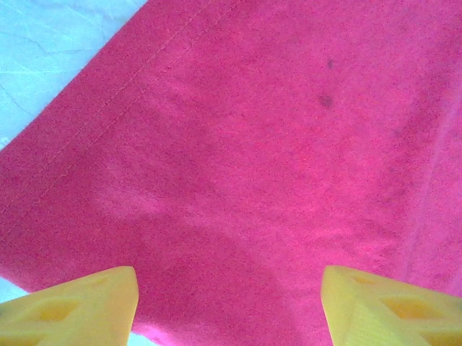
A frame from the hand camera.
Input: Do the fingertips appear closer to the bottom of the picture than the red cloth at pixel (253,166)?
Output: Yes.
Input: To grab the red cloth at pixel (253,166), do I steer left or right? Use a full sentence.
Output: To grasp the red cloth at pixel (253,166), the jaws have to slide right.
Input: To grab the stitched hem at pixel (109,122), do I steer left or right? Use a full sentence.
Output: To grasp the stitched hem at pixel (109,122), the jaws have to slide left.
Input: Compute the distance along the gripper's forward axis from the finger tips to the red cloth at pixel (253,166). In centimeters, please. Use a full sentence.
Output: To be level with the red cloth at pixel (253,166), the gripper must still advance 6cm.
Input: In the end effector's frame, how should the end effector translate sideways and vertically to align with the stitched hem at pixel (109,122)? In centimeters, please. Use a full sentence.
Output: In the tool frame, pointing the fingers straight at the stitched hem at pixel (109,122) calls for a shift of 5cm to the left and 4cm up.
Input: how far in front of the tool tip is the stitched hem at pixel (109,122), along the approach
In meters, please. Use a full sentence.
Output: Ignoring sideways offset, the stitched hem at pixel (109,122) is ahead of the fingertips along the tool axis by 0.04m.
